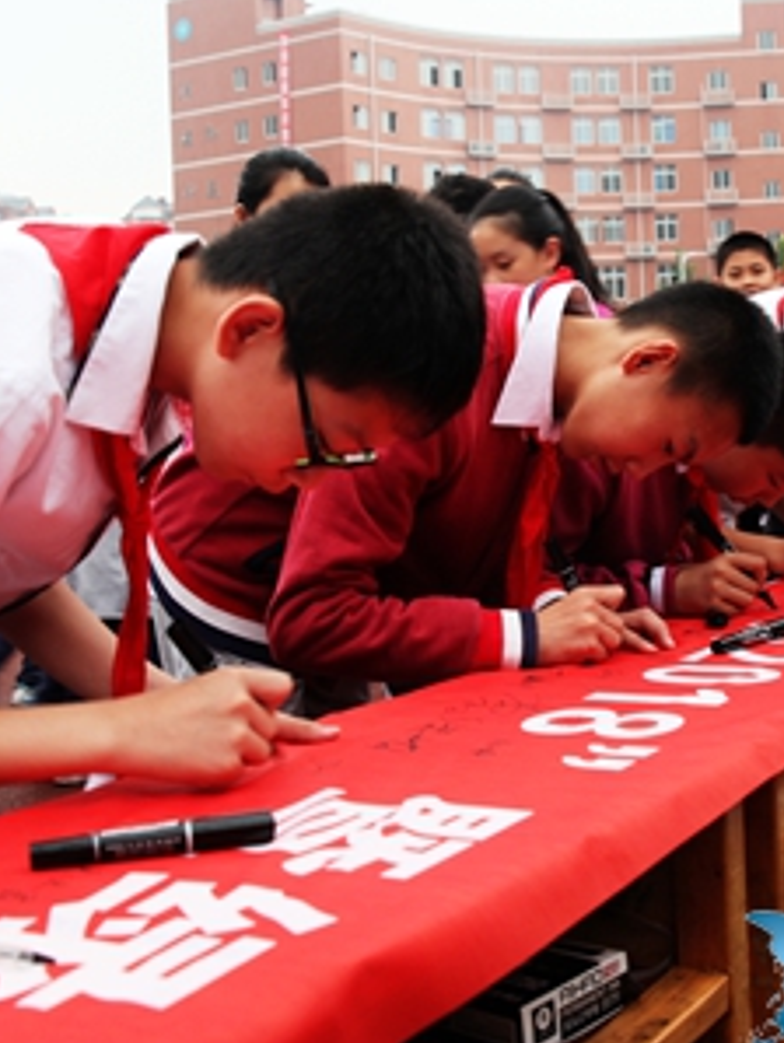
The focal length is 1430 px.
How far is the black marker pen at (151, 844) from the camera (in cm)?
91.7
